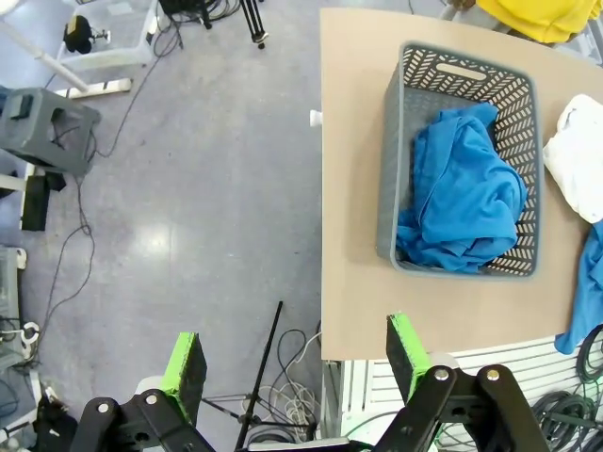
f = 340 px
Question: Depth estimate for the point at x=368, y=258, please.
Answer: I'd say 1.7ft.

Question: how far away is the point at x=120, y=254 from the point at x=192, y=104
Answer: About 2.4ft.

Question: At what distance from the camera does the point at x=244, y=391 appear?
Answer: Looks like 4.4ft.

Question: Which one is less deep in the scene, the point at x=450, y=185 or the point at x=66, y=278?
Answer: The point at x=450, y=185 is closest.

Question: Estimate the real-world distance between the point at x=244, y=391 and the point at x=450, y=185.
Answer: Looks like 4.2ft.

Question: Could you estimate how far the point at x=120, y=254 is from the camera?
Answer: 4.5ft from the camera.

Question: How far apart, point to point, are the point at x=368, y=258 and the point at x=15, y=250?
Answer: Somewhere around 5.6ft.

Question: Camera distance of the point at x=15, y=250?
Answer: Maybe 4.2ft.

